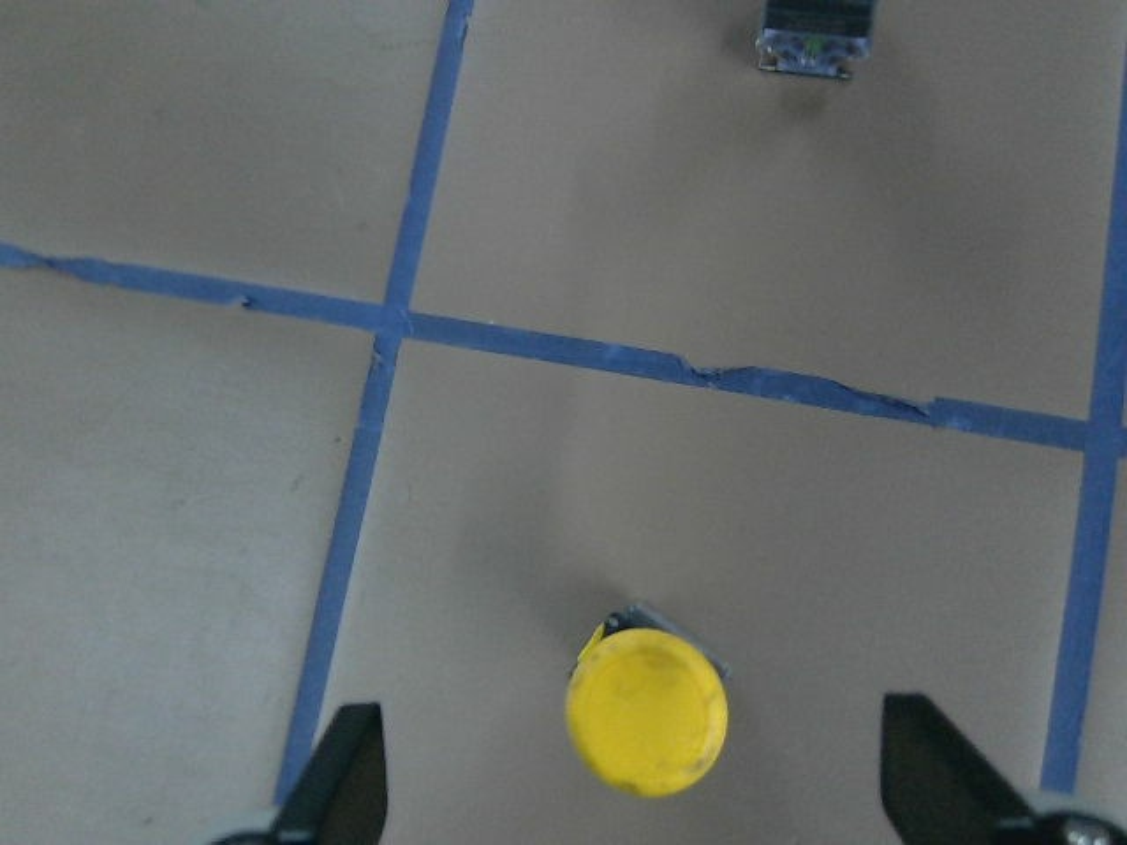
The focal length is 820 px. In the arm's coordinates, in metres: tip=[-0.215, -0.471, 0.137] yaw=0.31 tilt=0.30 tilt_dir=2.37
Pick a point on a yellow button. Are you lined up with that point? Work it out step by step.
Yellow button: pixel (647, 712)
Going straight down, the gripper lands at: (644, 673)
Offset right in the image ≈ 0.001 m
Offset up in the image ≈ -0.011 m
Image right, in the arm's axes = (cos(yaw), sin(yaw)) = (cos(0.31), sin(0.31)) = (0.952, 0.305)
Image up, in the arm's axes = (-sin(yaw), cos(yaw)) = (-0.305, 0.952)
Move = offset right · image right + offset up · image up = 0.001 · (0.952, 0.305) + (-0.011) · (-0.305, 0.952) = (0.004, -0.010) m
Goal = tip + move = (-0.215, -0.471) + (0.004, -0.010) = (-0.211, -0.481) m
Distance to move = √(0.004² + (-0.010)²) = 0.011 m
Lined up (within 0.02 m)? 0.011 < 0.02, so yes
